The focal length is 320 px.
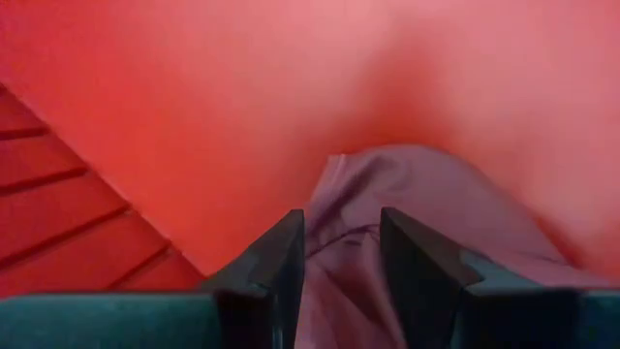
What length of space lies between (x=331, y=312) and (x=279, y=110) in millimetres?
101

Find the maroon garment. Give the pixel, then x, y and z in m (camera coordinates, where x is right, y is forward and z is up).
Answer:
[425, 213], at (0.052, 0.139, -0.017)

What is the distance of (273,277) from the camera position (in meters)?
0.062

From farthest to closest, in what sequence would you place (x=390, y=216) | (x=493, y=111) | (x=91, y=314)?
(x=493, y=111) → (x=390, y=216) → (x=91, y=314)

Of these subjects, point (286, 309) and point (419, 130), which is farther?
point (419, 130)

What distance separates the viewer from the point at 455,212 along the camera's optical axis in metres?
0.137

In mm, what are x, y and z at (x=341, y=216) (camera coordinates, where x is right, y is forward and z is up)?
(15, 149, -20)

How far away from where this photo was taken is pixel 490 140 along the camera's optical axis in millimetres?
138

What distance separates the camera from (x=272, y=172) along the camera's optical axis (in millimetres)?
161

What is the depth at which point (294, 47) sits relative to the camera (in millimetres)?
149

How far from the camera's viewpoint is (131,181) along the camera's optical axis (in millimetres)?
179

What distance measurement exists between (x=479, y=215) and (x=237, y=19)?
0.143 meters

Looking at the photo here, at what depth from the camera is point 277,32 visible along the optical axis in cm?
15.0

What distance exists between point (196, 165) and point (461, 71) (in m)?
0.138

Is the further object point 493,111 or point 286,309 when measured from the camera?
point 493,111

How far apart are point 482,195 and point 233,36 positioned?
0.137m

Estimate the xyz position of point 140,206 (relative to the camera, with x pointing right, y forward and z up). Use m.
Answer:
(-0.097, 0.180, -0.019)

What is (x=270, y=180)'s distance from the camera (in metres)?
0.162
